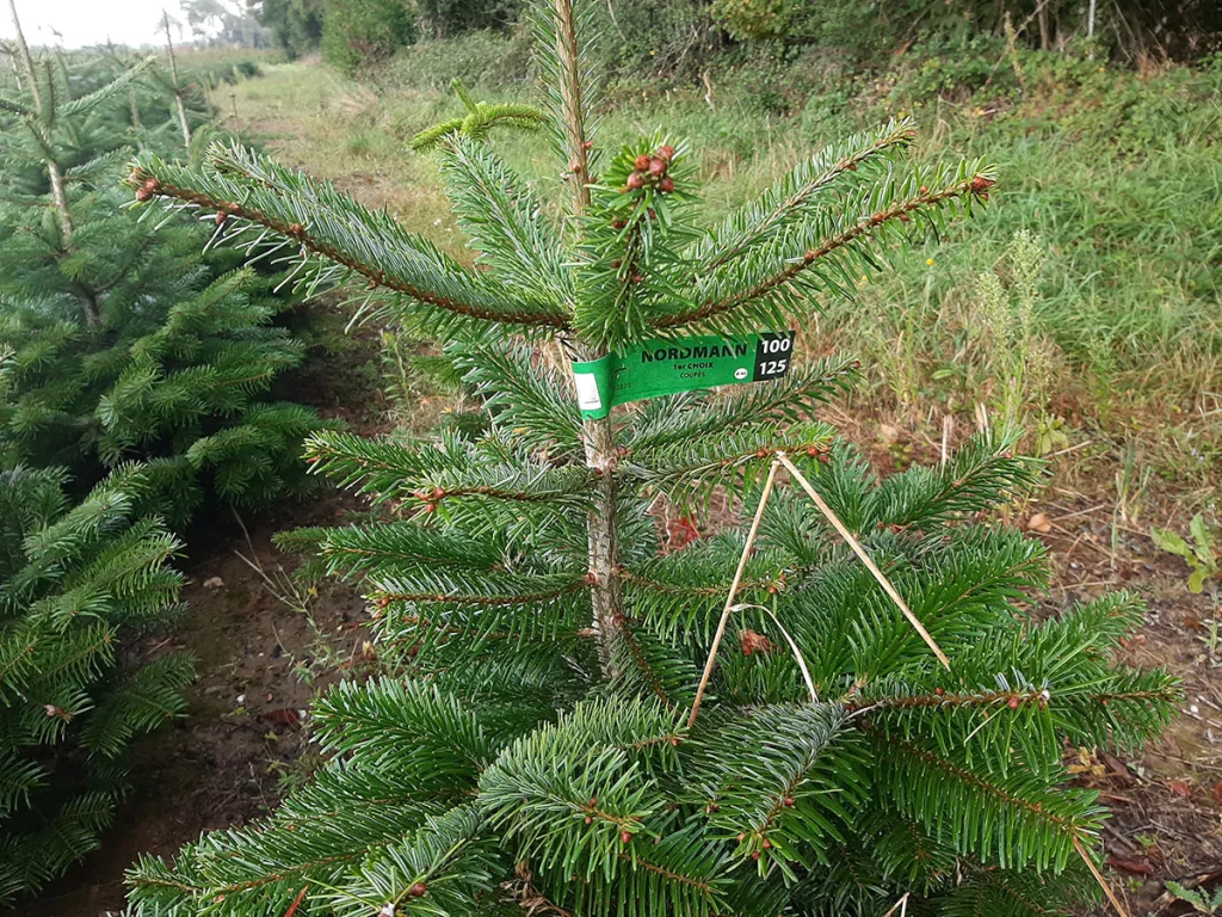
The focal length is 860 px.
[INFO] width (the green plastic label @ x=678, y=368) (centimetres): 2.6
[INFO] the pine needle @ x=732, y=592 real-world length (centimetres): 13.3
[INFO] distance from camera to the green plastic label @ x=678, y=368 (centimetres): 42.5
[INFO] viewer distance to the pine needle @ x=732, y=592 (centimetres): 40.2
